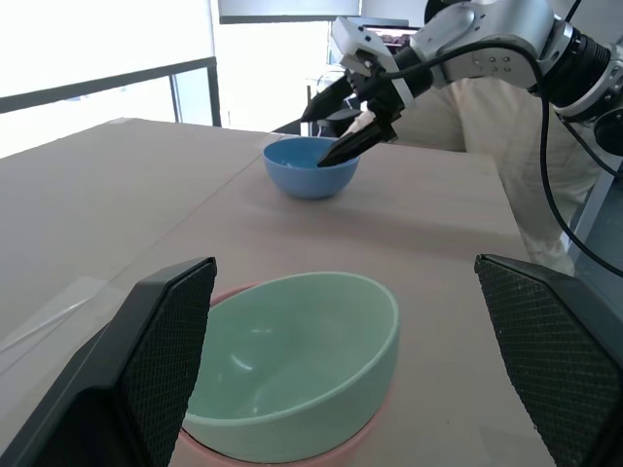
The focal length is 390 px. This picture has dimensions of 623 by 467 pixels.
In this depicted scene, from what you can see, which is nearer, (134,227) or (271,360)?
(271,360)

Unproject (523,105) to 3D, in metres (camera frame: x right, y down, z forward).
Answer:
(0.426, -0.264, 0.765)

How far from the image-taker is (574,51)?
1.100 feet

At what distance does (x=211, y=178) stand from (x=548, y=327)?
1.941 feet

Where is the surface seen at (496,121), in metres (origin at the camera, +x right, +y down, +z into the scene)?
(0.390, -0.243, 0.802)

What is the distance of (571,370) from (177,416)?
0.238 ft

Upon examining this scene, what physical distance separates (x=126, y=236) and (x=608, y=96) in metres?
0.529

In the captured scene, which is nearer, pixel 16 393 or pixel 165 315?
pixel 165 315

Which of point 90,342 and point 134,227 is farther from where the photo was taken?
point 134,227

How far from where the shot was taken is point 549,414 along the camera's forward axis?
2.83 inches

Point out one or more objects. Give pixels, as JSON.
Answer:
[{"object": "pink bowl", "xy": [358, 443]}, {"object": "blue bowl", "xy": [310, 168]}]

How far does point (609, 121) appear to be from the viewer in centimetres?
35.6

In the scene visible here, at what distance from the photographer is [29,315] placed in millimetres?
341

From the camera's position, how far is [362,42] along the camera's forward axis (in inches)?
12.82

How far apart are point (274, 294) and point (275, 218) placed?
0.768 ft

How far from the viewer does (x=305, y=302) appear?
0.273 meters

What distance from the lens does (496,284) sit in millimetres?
93

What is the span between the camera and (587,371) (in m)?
0.062
